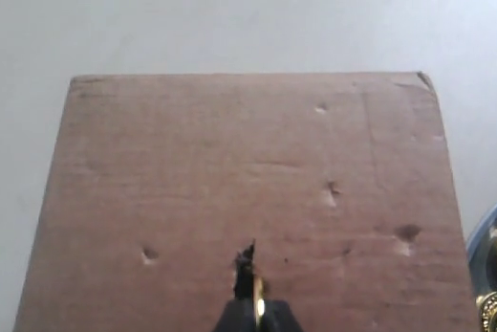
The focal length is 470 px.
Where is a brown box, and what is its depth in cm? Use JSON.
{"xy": [326, 167], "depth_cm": 15.5}
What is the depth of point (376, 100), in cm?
16.3
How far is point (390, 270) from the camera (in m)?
0.139
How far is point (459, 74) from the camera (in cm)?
29.7
